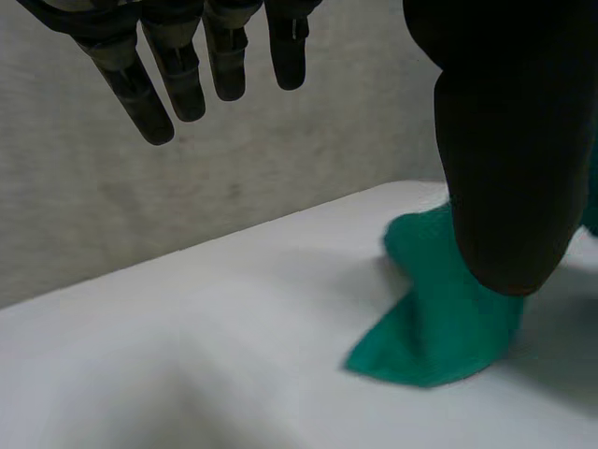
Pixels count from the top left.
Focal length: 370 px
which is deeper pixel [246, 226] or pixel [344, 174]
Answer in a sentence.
Pixel [344, 174] is deeper.
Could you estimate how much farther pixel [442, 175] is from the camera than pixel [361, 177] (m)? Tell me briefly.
Something like 0.211 meters.
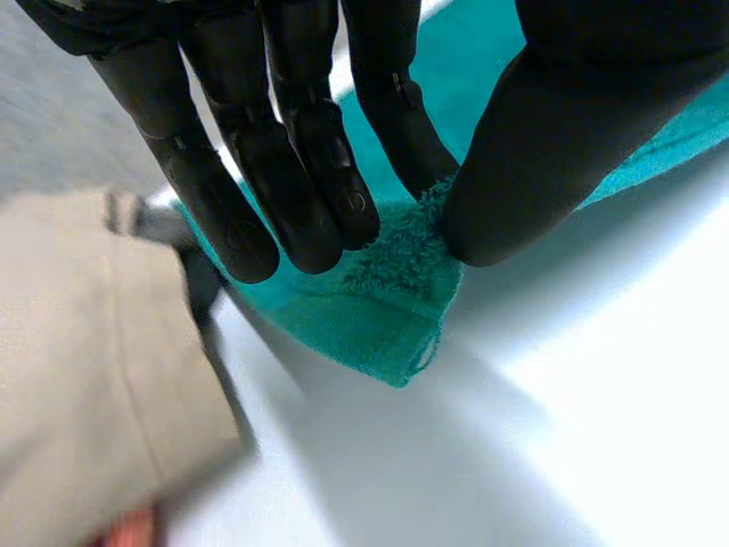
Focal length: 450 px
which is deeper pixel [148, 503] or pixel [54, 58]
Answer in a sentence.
Pixel [54, 58] is deeper.
